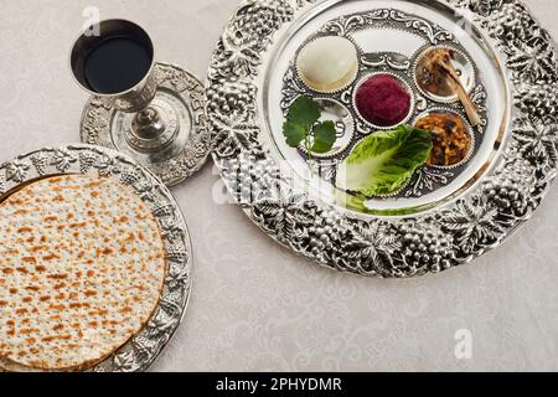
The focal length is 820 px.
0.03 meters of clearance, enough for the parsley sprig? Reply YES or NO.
NO
